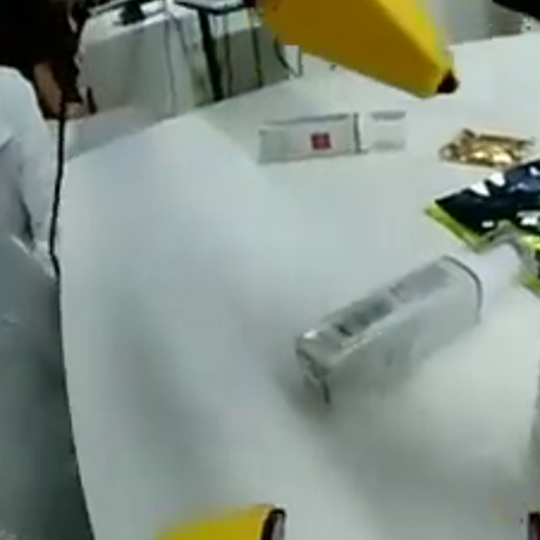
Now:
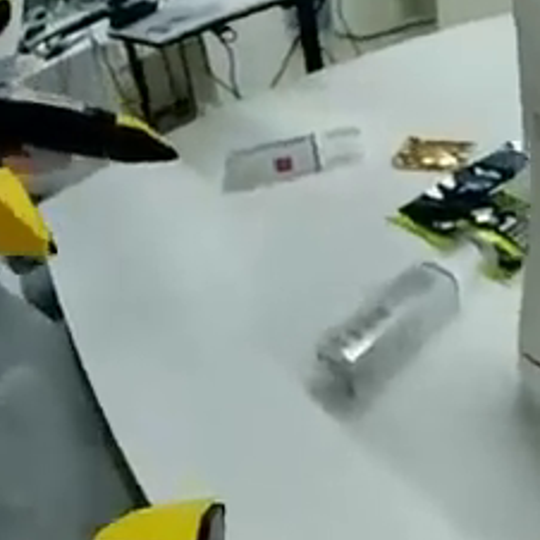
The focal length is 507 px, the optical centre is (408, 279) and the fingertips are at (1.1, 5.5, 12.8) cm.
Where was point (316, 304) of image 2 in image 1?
[316, 293]
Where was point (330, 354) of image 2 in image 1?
[311, 350]
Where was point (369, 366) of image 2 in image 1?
[353, 371]
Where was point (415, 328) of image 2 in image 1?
[417, 333]
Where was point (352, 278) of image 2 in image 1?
[366, 271]
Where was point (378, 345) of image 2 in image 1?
[369, 346]
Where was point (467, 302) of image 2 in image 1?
[490, 313]
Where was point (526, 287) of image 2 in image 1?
out of view
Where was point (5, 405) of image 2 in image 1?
out of view
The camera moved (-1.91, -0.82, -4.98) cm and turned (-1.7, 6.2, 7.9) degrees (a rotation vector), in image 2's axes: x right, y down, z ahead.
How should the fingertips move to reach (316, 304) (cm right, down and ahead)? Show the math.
Same point in image 1: (316, 293)
Lens distortion: small
With the camera's turn undone = (316, 293) rotated by (1.7, -6.2, -7.9) degrees = (260, 295)
Parallax in x = 260 - 316 = -56 px
Pixels from centre = 260 - 408 = -148 px
Depth = (focal length · move right - pixels from centre · move ahead) / parallax = (507 · (-1.91) - (-148) · (-4.98)) / (-56) = (-968.37 - 737.04) / (-56) = -1705.41 / (-56) = 30.5 cm
Right of the camera = (x - centre x) · depth / focal length = (316 - 408) · 30.5 / 507 = -5.5 cm
Down from the camera = (y - centre y) · depth / focal length = (304 - 279) · 30.5 / 507 = 1.5 cm
From the fingertips = (right, down, depth) - fingertips = (-5.5, 1.5, 30.5) - (1.1, 5.5, 12.8) = (-6.6, -4.0, 17.7) cm
Between the fingers? no
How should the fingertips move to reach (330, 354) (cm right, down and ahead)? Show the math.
Same point in image 1: (311, 350)
Lens distortion: small
With the camera's turn undone = (311, 350) rotated by (1.7, -6.2, -7.9) degrees = (263, 353)
Parallax in x = 263 - 330 = -67 px
Pixels from centre = 263 - 408 = -145 px
Depth = (focal length · move right - pixels from centre · move ahead) / parallax = (507 · (-1.91) - (-145) · (-4.98)) / (-67) = (-968.37 - 722.1) / (-67) = -1690.47 / (-67) = 25.2 cm
Right of the camera = (x - centre x) · depth / focal length = (330 - 408) · 25.2 / 507 = -3.9 cm
Down from the camera = (y - centre y) · depth / focal length = (354 - 279) · 25.2 / 507 = 3.7 cm
From the fingertips = (right, down, depth) - fingertips = (-3.9, 3.7, 25.2) - (1.1, 5.5, 12.8) = (-5.0, -1.8, 12.4) cm
Between the fingers? no
